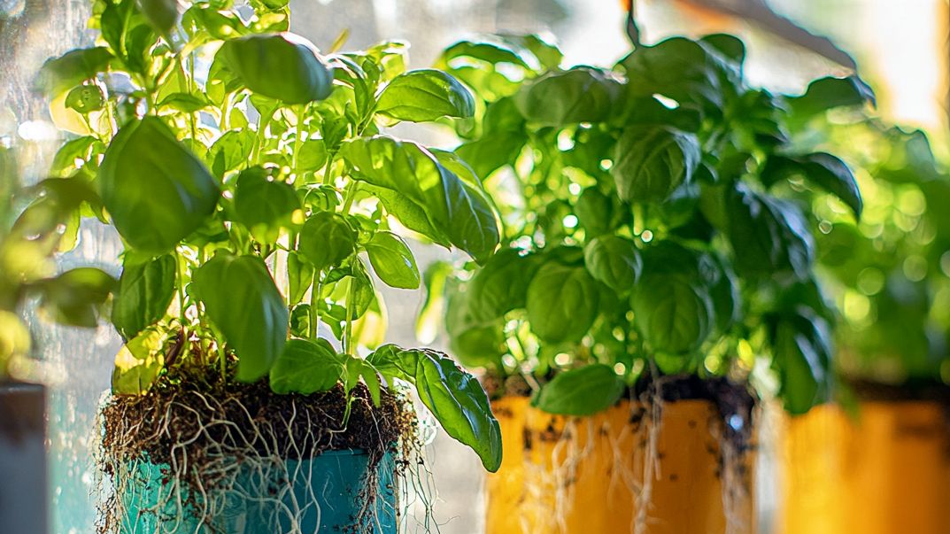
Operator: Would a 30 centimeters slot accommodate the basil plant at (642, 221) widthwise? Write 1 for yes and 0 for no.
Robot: 1
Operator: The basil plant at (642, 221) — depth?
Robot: 64.6 centimeters
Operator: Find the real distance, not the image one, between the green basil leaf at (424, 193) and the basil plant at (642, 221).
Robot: 14.5 centimeters
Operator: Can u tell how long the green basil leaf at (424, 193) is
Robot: 5.9 centimeters
